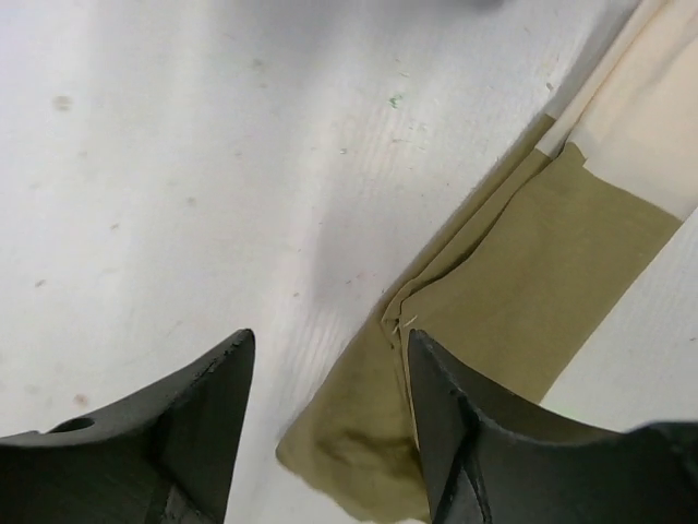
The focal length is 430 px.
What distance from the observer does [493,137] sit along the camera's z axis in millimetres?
191

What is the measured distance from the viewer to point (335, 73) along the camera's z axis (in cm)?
19.4

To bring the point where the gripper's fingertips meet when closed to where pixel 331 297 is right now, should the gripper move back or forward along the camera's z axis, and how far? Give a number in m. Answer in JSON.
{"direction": "forward", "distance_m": 0.064}

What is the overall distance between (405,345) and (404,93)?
0.387 ft

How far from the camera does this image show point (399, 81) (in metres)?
0.191

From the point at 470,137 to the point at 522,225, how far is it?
4.7 centimetres

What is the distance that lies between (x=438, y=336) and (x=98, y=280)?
0.588 ft

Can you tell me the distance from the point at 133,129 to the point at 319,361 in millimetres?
148

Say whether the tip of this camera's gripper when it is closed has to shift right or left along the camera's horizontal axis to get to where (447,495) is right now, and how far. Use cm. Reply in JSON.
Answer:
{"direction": "right", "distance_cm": 2.9}

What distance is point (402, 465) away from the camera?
0.218 meters

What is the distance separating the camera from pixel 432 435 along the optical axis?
11.1 cm

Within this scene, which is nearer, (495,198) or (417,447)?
(495,198)

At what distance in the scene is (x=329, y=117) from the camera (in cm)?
19.7

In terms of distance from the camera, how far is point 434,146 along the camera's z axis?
0.637 feet

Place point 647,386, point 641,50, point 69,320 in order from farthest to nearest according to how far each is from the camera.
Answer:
point 69,320 > point 647,386 > point 641,50

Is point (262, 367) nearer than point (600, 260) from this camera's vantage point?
No

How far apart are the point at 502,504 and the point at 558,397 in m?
0.169

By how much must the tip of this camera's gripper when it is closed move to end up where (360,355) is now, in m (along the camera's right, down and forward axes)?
(0.010, 0.021, 0.066)

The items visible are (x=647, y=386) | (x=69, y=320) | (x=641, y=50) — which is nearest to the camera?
(x=641, y=50)

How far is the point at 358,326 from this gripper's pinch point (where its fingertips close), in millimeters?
66

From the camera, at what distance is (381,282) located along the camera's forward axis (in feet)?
0.682

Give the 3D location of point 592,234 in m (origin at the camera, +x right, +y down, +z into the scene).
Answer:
(0.108, -0.014, 0.193)

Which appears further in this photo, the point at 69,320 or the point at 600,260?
the point at 69,320

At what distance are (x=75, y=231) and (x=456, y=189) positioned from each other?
0.641 ft

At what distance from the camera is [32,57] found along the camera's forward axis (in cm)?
20.8

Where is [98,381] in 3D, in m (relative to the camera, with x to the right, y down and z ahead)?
(-0.142, 0.064, 0.233)

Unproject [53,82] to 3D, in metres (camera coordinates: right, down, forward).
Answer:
(-0.150, -0.091, 0.209)
